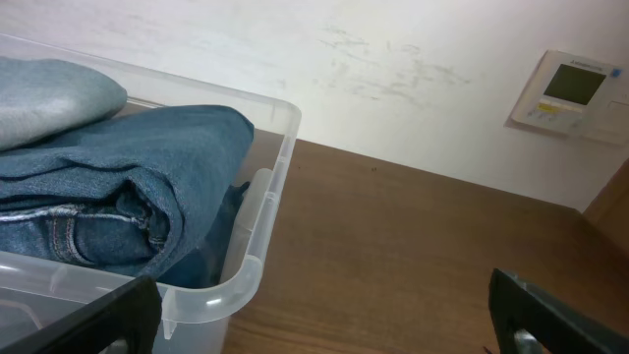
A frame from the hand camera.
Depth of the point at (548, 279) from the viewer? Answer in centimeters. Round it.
Its depth is about 42 centimeters.
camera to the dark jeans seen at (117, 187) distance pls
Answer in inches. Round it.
Roughly 6 inches from the viewpoint.
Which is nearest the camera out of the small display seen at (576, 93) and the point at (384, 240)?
The point at (384, 240), it seems.
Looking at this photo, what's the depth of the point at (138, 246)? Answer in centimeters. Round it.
Somewhere near 17 centimeters.
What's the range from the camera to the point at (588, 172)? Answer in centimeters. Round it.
62 centimeters from the camera.
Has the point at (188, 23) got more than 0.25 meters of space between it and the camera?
Yes.
